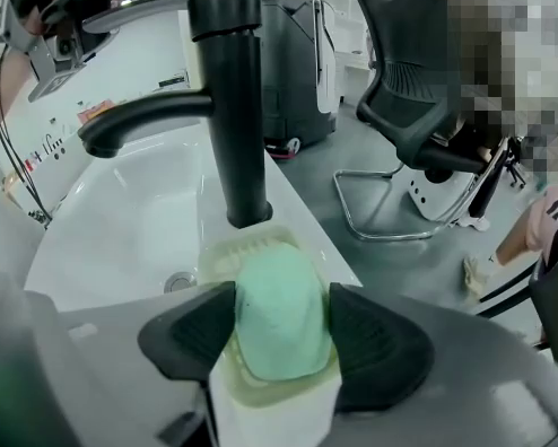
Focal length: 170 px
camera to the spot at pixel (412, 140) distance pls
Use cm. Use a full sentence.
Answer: Measured from the camera, the spot at pixel (412, 140) is 39.5 cm away.
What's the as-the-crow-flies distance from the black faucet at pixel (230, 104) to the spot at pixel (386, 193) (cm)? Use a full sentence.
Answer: The vector from the black faucet at pixel (230, 104) to the spot at pixel (386, 193) has a length of 107.4 cm.
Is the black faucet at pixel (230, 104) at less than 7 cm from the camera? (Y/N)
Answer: N.
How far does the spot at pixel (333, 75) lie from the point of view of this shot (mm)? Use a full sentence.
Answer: The distance from the camera to the spot at pixel (333, 75) is 897 mm.
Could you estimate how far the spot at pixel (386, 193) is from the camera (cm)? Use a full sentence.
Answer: The distance between the lens and the spot at pixel (386, 193) is 90.9 cm.
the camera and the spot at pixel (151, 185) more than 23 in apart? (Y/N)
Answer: N.
